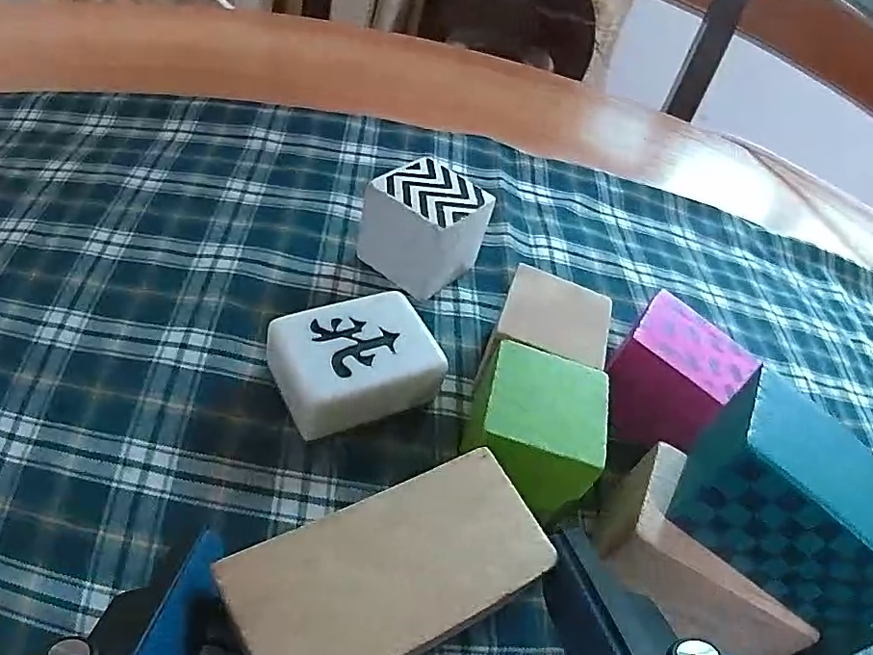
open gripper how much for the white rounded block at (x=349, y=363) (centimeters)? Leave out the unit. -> 4.2
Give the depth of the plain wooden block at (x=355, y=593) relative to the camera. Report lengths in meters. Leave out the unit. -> 0.098
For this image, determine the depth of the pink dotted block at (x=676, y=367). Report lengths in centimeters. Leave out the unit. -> 14.6
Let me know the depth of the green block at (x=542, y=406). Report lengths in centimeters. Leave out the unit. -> 13.1
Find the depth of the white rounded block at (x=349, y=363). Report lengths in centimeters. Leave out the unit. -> 14.3
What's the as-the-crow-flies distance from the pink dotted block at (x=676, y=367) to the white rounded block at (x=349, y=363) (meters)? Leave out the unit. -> 0.087
